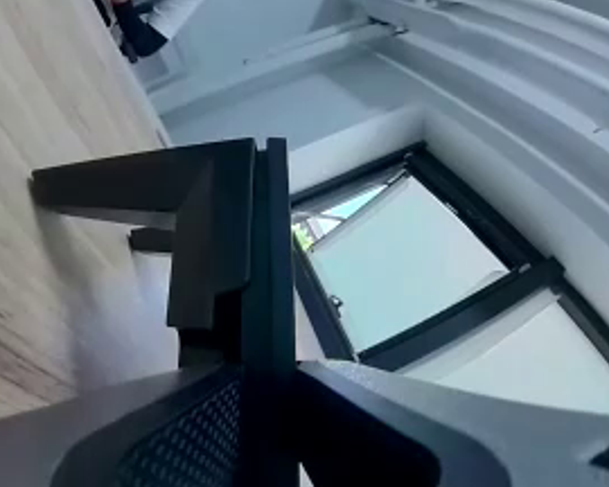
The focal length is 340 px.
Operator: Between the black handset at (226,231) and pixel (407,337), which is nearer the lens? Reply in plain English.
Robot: The nearer one is the black handset at (226,231).
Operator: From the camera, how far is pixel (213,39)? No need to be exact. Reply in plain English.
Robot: Looks like 192cm.
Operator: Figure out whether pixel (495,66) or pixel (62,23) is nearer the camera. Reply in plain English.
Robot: It looks like pixel (62,23) is nearer.
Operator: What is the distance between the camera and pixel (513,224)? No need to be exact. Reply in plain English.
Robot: Depth: 135cm.
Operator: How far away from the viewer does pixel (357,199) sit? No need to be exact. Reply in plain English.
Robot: 177cm.
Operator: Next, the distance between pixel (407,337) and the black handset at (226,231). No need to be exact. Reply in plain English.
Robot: Around 116cm, point to point.
